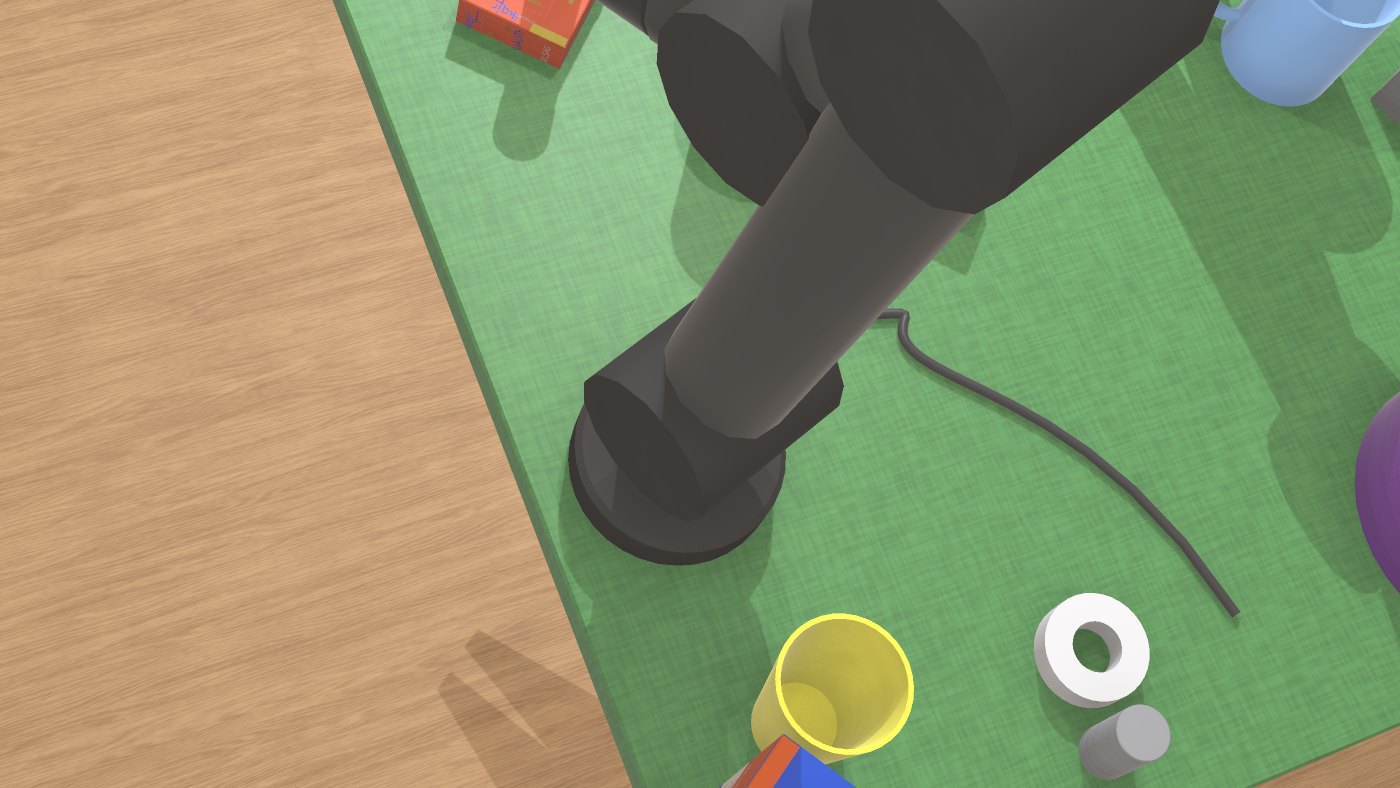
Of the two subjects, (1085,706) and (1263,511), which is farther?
(1263,511)

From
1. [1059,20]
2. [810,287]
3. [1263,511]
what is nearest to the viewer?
[1059,20]

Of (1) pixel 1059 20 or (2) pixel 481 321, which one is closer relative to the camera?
(1) pixel 1059 20

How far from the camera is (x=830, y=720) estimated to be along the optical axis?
115.6 cm

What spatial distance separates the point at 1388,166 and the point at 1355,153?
0.026 meters

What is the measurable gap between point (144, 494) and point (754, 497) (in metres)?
1.066

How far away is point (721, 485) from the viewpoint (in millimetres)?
1046

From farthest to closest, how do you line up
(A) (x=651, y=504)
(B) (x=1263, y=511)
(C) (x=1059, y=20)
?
(B) (x=1263, y=511), (A) (x=651, y=504), (C) (x=1059, y=20)

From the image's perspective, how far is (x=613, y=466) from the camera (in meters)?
1.153

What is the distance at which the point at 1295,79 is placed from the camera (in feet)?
4.461

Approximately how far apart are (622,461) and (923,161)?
0.444 meters

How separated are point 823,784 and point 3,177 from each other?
1486 millimetres

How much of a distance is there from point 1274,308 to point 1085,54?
2.395 ft

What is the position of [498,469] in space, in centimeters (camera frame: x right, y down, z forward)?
(-21.9, 8.2, 212.4)

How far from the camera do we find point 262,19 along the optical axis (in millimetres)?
2264

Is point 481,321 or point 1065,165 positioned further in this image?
point 1065,165

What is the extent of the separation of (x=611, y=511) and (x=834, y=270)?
355 millimetres

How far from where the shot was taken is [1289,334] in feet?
4.343

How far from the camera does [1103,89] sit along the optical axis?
0.663m

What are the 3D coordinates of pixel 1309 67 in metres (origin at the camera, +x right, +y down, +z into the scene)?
(0.420, -0.225, 1.344)

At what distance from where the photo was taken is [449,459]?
6.946 feet

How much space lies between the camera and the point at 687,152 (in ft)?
4.200

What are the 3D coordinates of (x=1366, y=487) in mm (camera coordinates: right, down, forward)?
(435, 61, 1275)
